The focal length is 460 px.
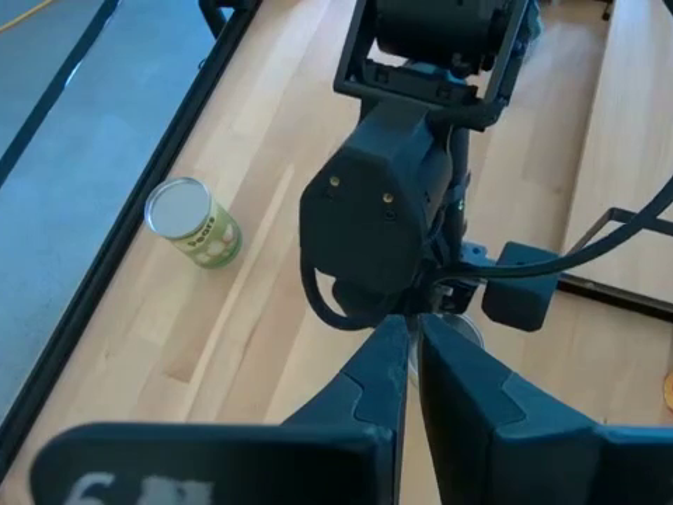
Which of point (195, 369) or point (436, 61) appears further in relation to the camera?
point (195, 369)

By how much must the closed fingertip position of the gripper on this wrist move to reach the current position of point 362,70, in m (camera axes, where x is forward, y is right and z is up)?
(0.118, -0.004, 0.111)

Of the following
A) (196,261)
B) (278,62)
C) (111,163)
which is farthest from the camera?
(111,163)

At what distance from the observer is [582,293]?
0.468 m

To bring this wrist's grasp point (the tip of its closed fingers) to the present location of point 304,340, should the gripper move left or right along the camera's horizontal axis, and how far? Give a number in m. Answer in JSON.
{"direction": "left", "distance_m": 0.051}

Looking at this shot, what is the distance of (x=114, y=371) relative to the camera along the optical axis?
0.518 metres

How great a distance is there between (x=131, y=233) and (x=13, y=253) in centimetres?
130.3

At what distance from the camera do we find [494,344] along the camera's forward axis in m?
0.470

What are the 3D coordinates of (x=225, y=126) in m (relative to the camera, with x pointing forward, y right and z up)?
(0.612, -0.147, 0.166)

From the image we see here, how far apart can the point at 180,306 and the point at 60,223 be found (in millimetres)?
1303

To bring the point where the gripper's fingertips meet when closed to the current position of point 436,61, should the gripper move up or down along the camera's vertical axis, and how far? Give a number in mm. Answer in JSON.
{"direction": "up", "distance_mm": 114}

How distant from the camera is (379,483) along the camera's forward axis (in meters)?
0.037

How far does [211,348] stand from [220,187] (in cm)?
20.1

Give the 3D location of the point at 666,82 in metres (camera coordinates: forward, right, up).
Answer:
(0.501, 0.384, 0.199)

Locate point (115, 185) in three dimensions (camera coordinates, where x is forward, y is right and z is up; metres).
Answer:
(1.604, -0.755, 0.228)

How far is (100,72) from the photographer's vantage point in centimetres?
179.9

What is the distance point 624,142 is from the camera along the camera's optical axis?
18.96 inches

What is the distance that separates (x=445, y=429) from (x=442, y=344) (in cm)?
1.6

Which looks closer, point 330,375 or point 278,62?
point 330,375

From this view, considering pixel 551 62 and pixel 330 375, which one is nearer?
pixel 330 375

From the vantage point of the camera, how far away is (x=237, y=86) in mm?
634

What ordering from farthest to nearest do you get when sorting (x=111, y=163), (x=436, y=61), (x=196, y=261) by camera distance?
(x=111, y=163), (x=196, y=261), (x=436, y=61)

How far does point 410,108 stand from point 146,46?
6.292ft

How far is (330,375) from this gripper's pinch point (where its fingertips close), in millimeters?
391

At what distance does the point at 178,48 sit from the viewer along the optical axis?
178.2cm

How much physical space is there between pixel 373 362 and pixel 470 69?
18.4 cm

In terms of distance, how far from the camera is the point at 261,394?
486 millimetres
